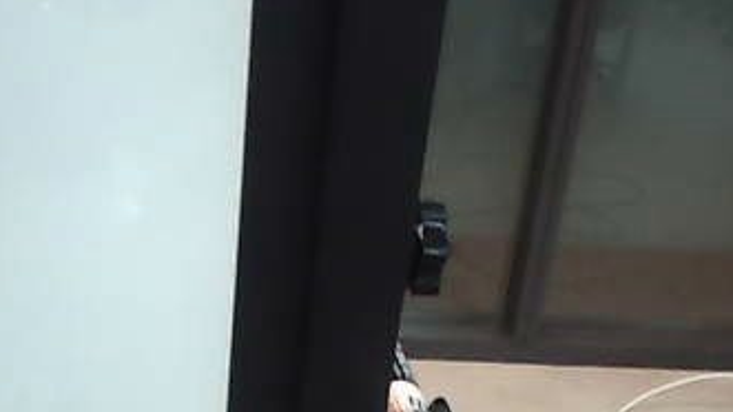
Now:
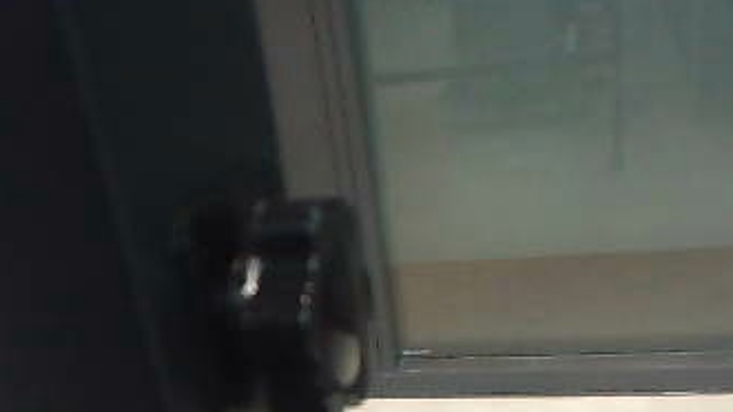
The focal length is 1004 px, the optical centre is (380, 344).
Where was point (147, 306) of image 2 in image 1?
[412, 240]
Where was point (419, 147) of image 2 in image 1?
hidden
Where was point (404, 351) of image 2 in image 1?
hidden
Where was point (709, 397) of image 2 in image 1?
hidden
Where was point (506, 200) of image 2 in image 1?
hidden
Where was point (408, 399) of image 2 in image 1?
hidden
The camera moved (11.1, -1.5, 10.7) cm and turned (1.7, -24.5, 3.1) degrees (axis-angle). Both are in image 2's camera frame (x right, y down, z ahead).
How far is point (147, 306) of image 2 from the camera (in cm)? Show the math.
In image 1: (412, 240)
Lens distortion: small
Corrected for the turn = (412, 240) rotated by (-1.7, 24.5, -3.1) degrees = (870, 246)
Parallax in x = 870 - 147 = 723 px
Pixels from centre = 870 - 380 = 490 px
Depth = (focal length · move right - pixels from centre · move ahead) / parallax = (1004 · 11.1 - 490 · 10.7) / 723 = (11144.4 - 5243) / 723 = 5901.4 / 723 = 8.2 cm
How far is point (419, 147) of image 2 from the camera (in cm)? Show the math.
In image 1: hidden, so can't triangulate
Estimated depth ≈ 174.2 cm
